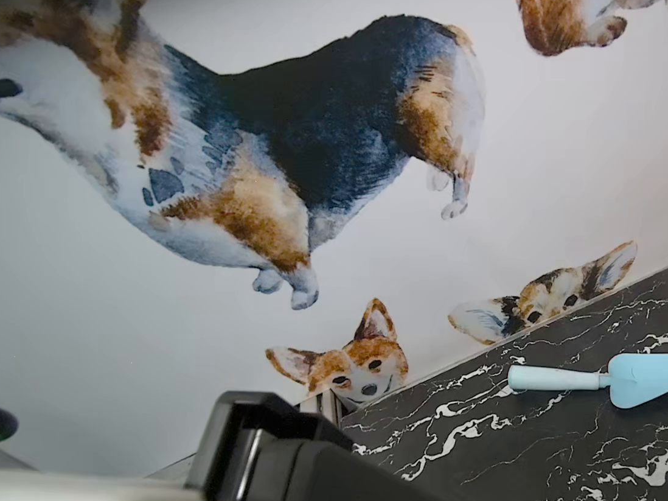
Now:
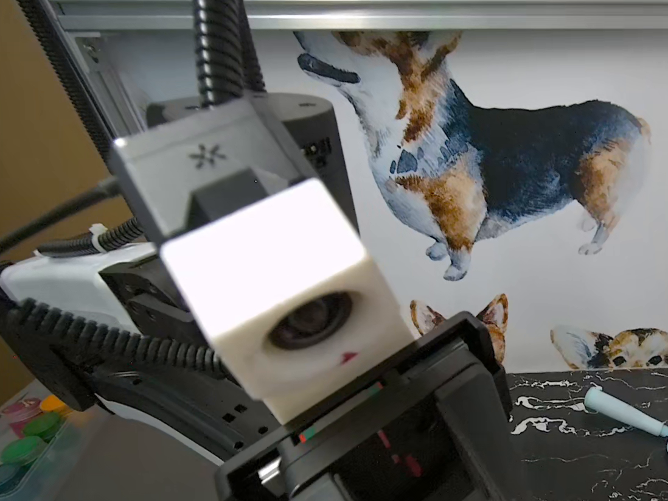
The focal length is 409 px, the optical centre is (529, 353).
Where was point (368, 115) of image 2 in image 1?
[67, 136]
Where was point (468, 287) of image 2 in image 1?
[328, 309]
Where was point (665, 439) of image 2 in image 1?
[606, 389]
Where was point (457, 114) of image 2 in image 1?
[201, 94]
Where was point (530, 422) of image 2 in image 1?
[457, 433]
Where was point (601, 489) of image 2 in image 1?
[557, 478]
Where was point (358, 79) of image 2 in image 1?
[18, 87]
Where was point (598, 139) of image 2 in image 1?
[408, 70]
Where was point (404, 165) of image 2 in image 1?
[163, 190]
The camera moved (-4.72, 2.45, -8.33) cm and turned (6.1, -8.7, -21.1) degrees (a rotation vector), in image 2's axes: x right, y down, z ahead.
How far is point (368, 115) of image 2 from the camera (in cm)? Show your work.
In image 1: (67, 136)
Lens distortion: small, but non-square pixels can throw off triangulation
Estimated depth ~ 46.0 cm
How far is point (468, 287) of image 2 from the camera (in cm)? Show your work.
In image 1: (328, 309)
Lens distortion: small
Corrected for the turn = (328, 309) rotated by (-6.1, 8.7, 21.1) degrees = (420, 299)
Disparity in x = 420 - 468 = -48 px
Pixels from centre = 420 - 529 = -109 px
Depth = (focal length * move right - pixels from centre * move ahead) / disparity = (409 * (-4.72) - (-109) * (-8.33)) / (-48) = (-1930.48 - 907.97) / (-48) = -2838.45 / (-48) = 59.1 cm
